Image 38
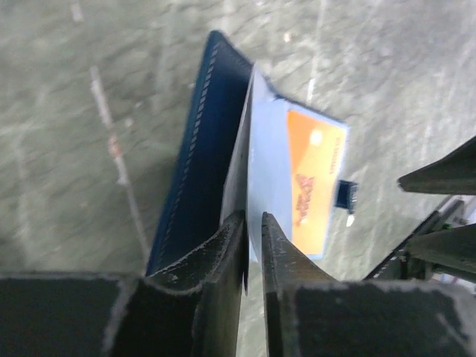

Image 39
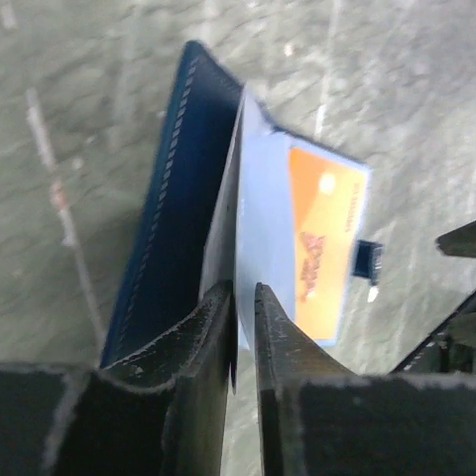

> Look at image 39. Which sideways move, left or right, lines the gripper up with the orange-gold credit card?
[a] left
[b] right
b
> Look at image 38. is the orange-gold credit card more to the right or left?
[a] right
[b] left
a
